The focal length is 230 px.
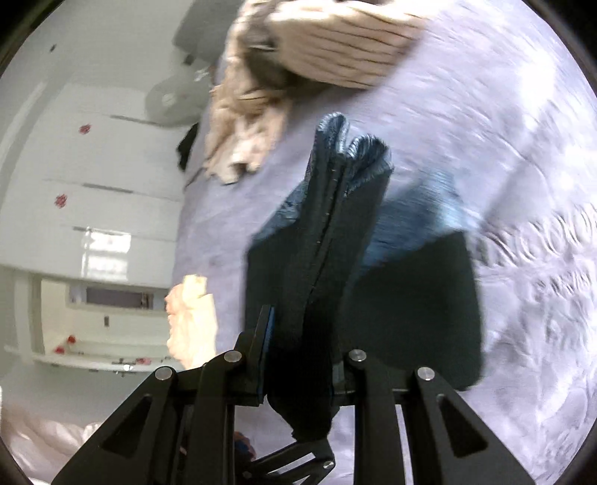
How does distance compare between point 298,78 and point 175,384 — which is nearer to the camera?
point 175,384

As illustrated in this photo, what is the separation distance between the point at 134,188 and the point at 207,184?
4.745ft

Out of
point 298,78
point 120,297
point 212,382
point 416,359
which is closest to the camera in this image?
point 212,382

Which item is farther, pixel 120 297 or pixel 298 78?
pixel 120 297

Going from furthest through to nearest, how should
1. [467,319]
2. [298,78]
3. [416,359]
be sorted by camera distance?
[298,78] > [416,359] > [467,319]

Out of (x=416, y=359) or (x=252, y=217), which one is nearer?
(x=416, y=359)

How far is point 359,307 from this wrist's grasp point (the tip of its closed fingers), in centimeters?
8.3

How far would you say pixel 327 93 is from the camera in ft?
1.007

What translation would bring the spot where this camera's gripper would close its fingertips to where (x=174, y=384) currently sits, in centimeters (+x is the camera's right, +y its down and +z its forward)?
(-4.3, 0.9, -6.6)

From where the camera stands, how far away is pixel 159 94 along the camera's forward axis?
1443 mm

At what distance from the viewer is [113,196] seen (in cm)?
149.3

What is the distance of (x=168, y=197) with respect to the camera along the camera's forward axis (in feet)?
6.018

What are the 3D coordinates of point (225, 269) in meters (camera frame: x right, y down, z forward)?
(-0.157, 0.033, 0.513)

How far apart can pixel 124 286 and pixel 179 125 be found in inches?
65.04

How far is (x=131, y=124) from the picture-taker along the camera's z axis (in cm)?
155.2

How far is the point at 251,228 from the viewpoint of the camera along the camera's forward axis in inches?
16.59

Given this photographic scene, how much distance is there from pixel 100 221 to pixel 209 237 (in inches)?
63.73

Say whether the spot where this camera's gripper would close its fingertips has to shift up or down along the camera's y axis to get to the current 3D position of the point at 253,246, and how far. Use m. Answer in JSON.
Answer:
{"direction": "up", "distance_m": 0.049}

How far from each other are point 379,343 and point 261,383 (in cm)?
13.9

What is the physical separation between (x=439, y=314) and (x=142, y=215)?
212.5 cm

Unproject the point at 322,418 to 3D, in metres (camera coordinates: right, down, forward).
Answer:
(0.011, 0.064, 0.074)

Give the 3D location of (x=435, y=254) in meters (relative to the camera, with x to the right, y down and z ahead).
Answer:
(0.110, -0.001, 0.155)

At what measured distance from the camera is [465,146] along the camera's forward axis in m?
0.135

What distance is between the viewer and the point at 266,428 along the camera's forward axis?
316 millimetres

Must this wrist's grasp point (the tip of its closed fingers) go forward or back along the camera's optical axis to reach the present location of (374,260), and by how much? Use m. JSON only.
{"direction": "forward", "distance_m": 0.056}

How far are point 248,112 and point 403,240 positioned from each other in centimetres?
44.1

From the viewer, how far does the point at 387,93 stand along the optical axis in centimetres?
20.8
